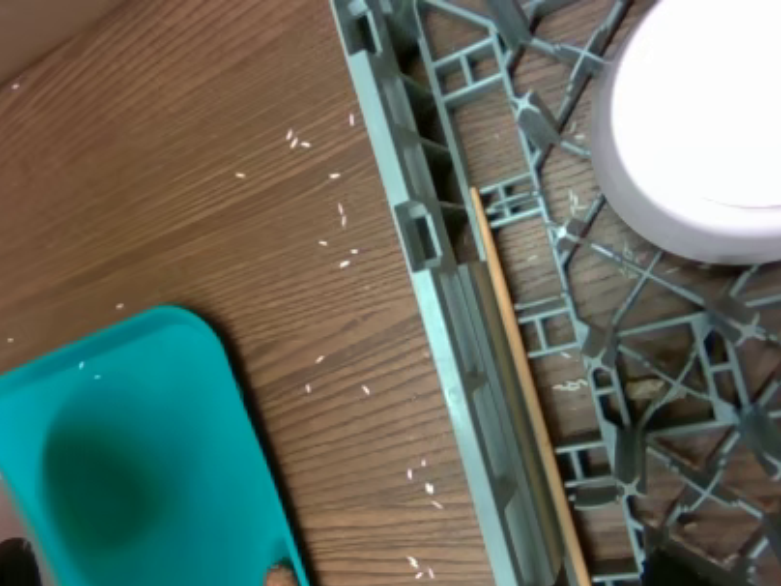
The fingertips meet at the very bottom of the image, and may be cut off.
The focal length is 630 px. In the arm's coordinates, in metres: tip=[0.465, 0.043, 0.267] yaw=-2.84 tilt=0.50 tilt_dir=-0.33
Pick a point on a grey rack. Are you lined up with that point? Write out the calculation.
Grey rack: pixel (414, 84)
Where the gripper would land: (539, 348)
Error right in the picture ≈ -0.061 m
Error up in the picture ≈ 0.130 m
Picture right, in the arm's axes = (cos(yaw), sin(yaw)) = (cos(-2.84), sin(-2.84)) = (-0.955, -0.297)
Picture up, in the arm's axes = (-sin(yaw), cos(yaw)) = (0.297, -0.955)
Move = error right × picture right + error up × picture up = -0.061 × (-0.955, -0.297) + 0.130 × (0.297, -0.955) = (0.097, -0.106) m
New position = tip + move = (0.465, 0.043) + (0.097, -0.106) = (0.562, -0.063) m
Distance to move = √(0.097² + (-0.106)²) = 0.144 m
Lined up (within 0.02 m)? 0.144 ≥ 0.02, so no
